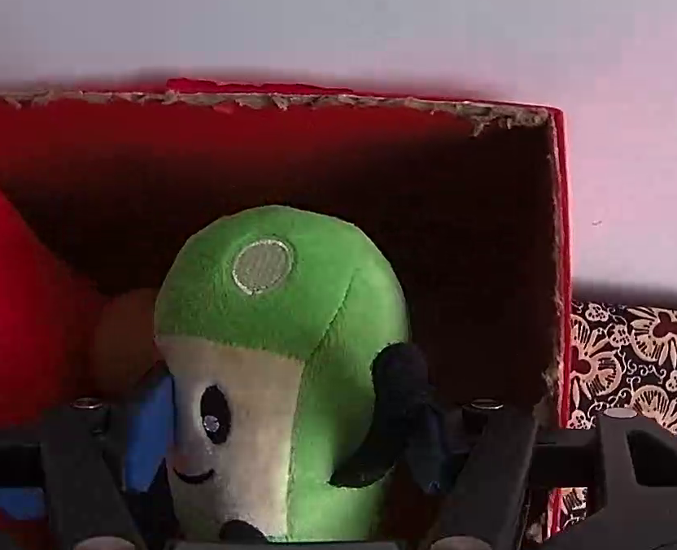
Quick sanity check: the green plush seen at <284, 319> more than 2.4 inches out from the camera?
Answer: Yes.
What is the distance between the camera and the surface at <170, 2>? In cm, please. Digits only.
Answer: 18.5
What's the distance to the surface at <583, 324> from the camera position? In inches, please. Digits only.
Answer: 10.3
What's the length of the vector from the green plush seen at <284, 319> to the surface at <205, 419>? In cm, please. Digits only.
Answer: 2.8
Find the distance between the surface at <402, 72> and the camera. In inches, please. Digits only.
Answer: 7.8
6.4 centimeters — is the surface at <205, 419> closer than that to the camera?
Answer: No.
